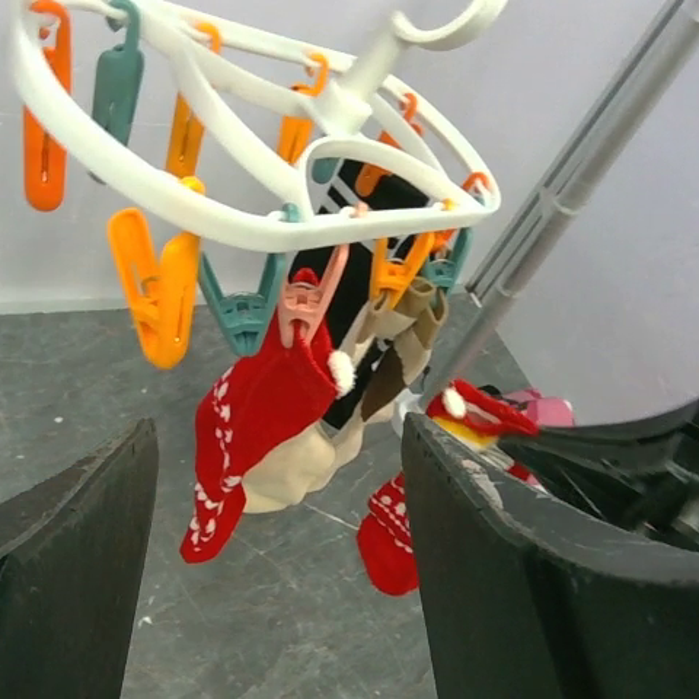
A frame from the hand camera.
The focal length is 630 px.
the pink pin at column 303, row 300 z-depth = 0.293 m
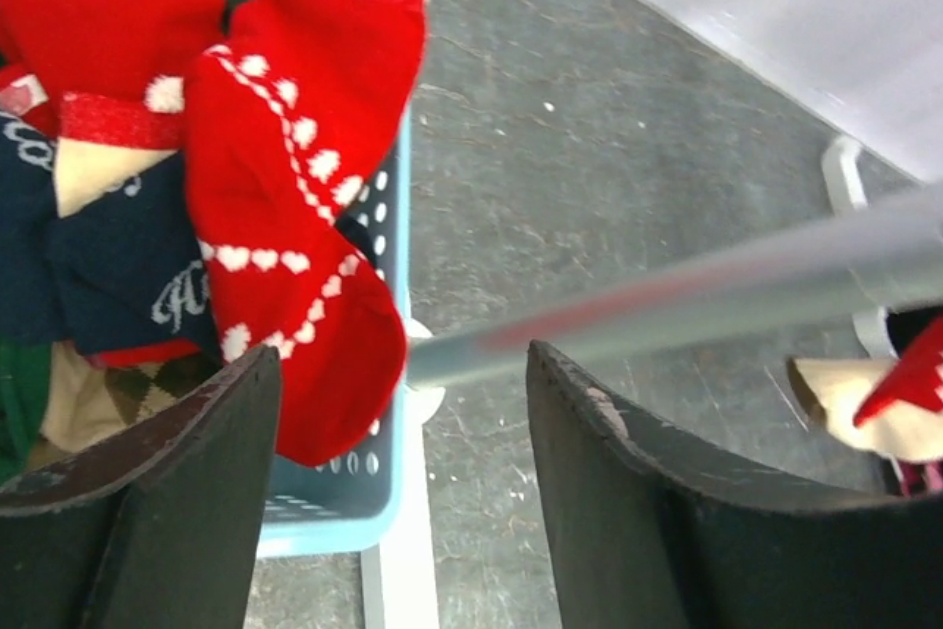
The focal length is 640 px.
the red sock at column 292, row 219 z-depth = 0.221 m
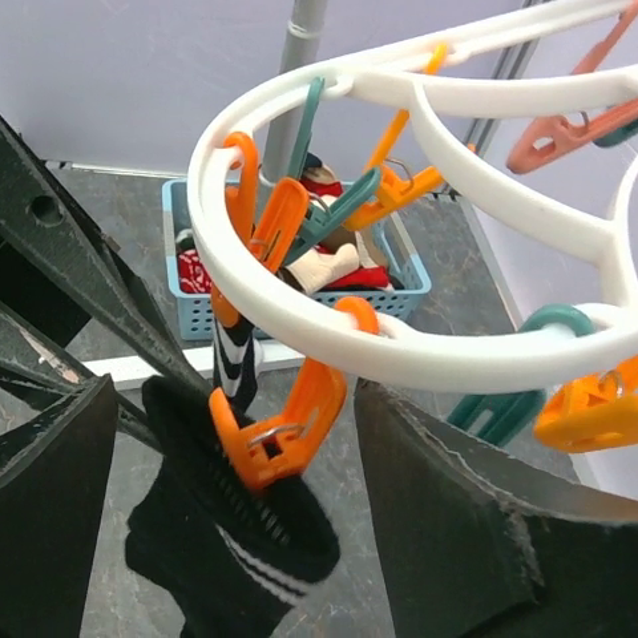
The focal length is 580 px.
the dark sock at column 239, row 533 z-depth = 0.164 m
